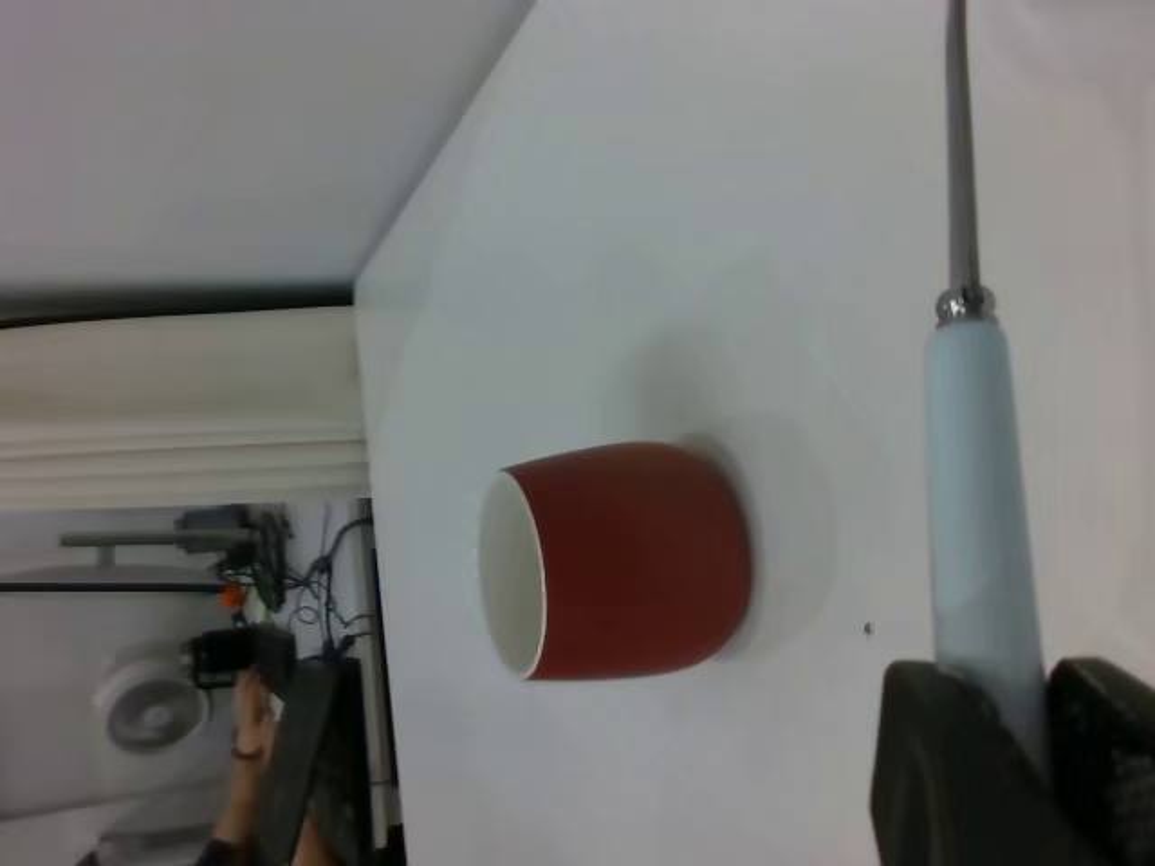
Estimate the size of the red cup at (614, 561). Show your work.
Real span ≈ 10.6 cm
Edges: (482, 580), (747, 543)
Span in pixels = √((747 - 482)² + (580 - 543)²) = 268 px
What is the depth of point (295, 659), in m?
1.820
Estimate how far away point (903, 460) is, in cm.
33.6
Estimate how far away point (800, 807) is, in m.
0.398
